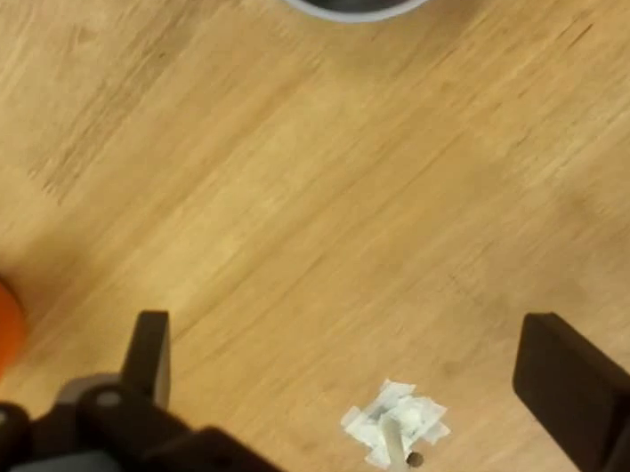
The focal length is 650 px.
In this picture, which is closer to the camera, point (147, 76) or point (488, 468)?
point (147, 76)

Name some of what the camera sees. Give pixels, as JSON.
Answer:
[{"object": "cup", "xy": [351, 17]}]

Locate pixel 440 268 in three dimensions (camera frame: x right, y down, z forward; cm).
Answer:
(5.8, 1.5, 31.9)

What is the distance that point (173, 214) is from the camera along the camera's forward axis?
309 millimetres

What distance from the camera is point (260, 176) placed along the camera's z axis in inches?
12.00

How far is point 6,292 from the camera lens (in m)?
0.31

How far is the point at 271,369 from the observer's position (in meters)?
0.33

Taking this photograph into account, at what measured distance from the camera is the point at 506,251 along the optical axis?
318 mm

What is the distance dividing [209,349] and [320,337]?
0.06 metres

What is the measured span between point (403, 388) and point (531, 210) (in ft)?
0.34

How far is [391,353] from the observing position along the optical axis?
33.0 centimetres

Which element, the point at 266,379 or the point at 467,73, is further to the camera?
the point at 266,379

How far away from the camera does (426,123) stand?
0.30 meters

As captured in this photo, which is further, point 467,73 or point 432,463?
point 432,463

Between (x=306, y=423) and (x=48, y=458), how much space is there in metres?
0.25

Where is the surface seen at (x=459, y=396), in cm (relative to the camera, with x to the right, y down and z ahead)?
(7.1, 8.0, 33.7)

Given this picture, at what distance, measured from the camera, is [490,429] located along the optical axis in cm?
34.3

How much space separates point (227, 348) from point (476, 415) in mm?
130
